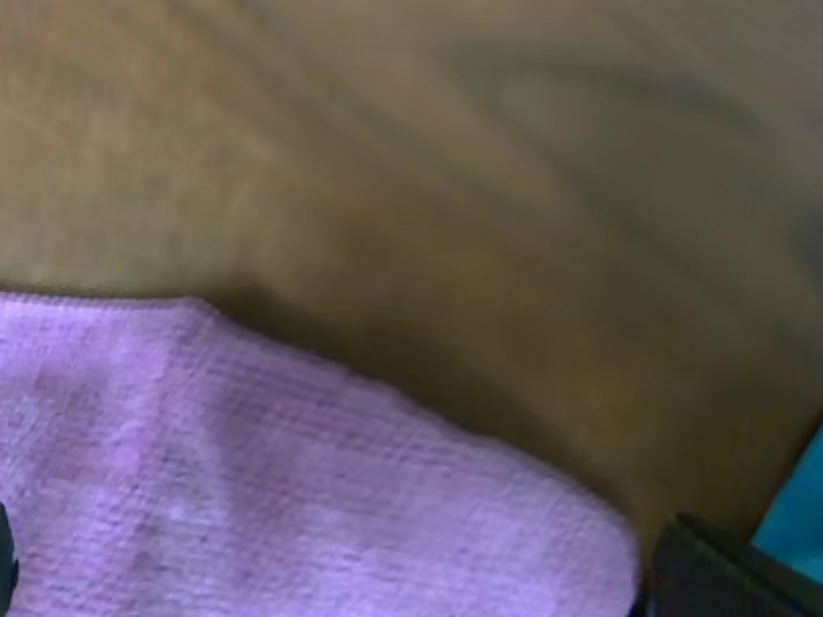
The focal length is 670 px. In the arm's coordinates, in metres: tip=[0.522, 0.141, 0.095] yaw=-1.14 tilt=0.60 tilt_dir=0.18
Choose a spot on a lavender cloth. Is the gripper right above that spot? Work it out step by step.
Lavender cloth: at (282, 538)
Spot straight below the gripper: (272, 490)
Gap right in the image ≈ 0.004 m
Gap up in the image ≈ -0.014 m
Image right, in the arm's axes = (cos(yaw), sin(yaw)) = (cos(-1.14), sin(-1.14)) = (0.418, -0.909)
Image up, in the arm's axes = (-sin(yaw), cos(yaw)) = (0.909, 0.418)
Move = gap right * image right + gap up * image up = 0.004 * (0.418, -0.909) + (-0.014) * (0.909, 0.418) = (-0.011, -0.009) m
New position = tip + move = (0.522, 0.141) + (-0.011, -0.009) = (0.511, 0.132) m
Distance to move = sqrt((-0.011)^2 + (-0.009)^2) = 0.014 m
Lined up (within 0.02 m)? 0.014 < 0.02, so yes
